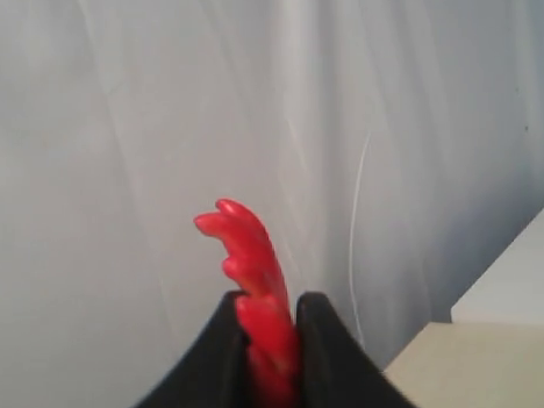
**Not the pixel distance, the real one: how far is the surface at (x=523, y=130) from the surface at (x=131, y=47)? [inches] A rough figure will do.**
About 48 inches.

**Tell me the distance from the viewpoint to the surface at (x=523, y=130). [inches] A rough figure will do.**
Estimated at 60 inches.

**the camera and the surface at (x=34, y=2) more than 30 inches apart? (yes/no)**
No

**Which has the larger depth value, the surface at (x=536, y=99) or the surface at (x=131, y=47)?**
The surface at (x=536, y=99) is further away.

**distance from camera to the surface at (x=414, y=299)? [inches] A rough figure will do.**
I'd estimate 40 inches.

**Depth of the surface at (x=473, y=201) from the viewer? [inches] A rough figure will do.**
I'd say 49 inches.

